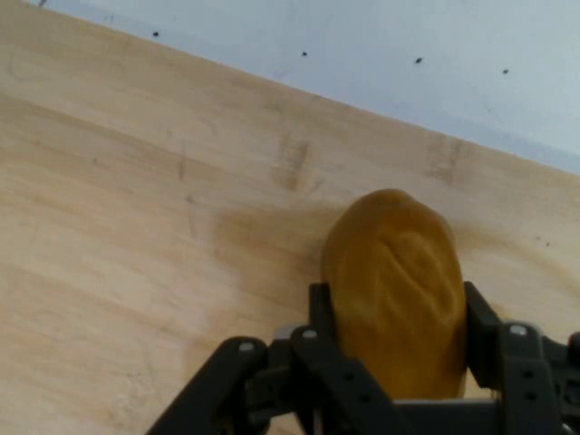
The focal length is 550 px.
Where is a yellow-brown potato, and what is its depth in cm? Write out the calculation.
Location: (394, 298)
Opposite edges: (335, 312), (463, 283)
Apparent span = sqrt((463 - 335)^2 + (312 - 283)^2) = 131 px
Actual span ≈ 3.9 cm
Distance from the camera = focal length * actual span / apparent span = 550 * 3.9 / 131 = 16.4 cm
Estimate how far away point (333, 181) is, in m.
0.261
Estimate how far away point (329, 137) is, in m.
0.264
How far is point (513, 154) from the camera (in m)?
0.258
